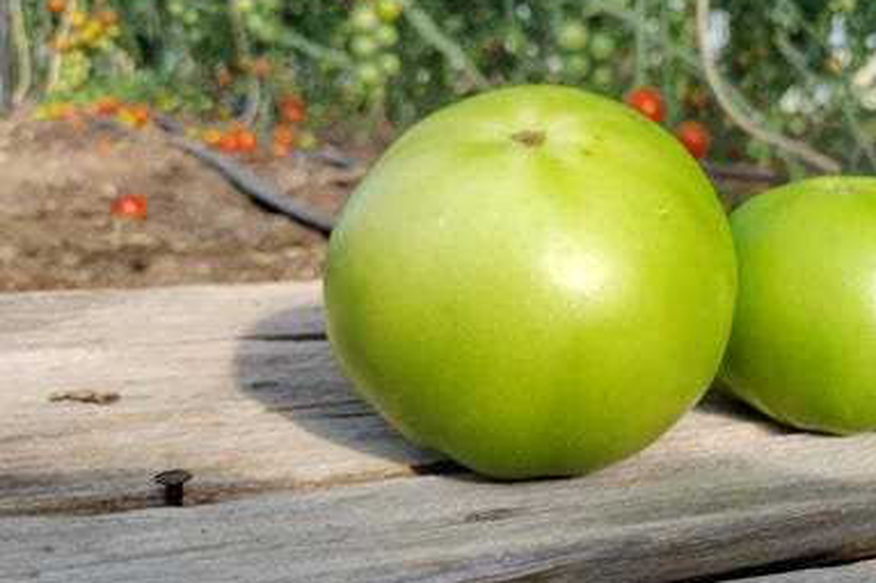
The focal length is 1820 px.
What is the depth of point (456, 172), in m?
0.410
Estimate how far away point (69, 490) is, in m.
0.415
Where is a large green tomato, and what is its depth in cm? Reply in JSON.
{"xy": [531, 284], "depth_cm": 40.5}
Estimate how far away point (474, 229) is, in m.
0.406
